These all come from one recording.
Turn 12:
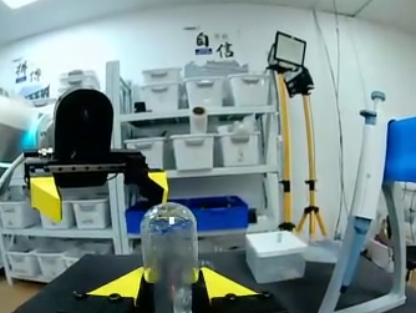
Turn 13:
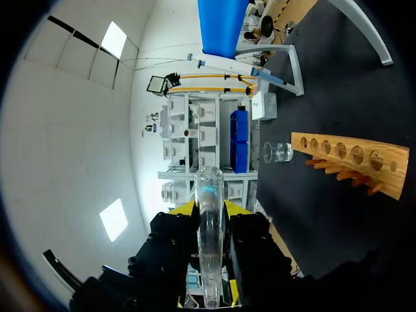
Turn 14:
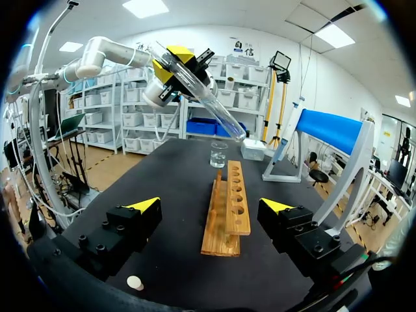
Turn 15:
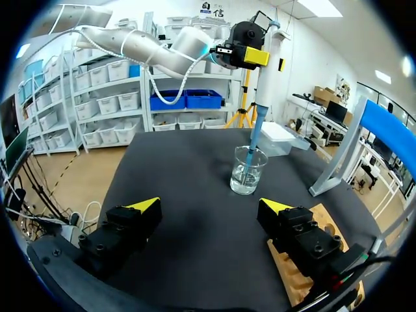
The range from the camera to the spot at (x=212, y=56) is 1 ft.
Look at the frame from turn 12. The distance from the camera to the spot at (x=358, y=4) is 7 ft.
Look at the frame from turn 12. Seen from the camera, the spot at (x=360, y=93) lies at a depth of 8 ft.
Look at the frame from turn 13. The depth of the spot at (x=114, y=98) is 6 ft.
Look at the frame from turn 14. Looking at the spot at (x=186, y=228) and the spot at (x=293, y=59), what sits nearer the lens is the spot at (x=186, y=228).
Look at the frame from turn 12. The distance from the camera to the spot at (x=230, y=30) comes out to 8 ft.
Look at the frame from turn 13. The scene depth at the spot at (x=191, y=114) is 7 ft.
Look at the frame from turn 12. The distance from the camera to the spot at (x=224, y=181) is 8 ft.
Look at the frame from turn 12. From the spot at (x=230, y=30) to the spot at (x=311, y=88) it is 3 ft.
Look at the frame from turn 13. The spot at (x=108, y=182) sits 6 ft from the camera.
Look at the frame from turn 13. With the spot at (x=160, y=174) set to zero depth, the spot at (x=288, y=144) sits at -5 ft.
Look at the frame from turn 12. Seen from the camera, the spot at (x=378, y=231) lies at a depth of 7 ft.
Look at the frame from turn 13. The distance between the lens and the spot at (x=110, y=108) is 6 ft.
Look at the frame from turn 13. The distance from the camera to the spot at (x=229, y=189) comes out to 6 ft.
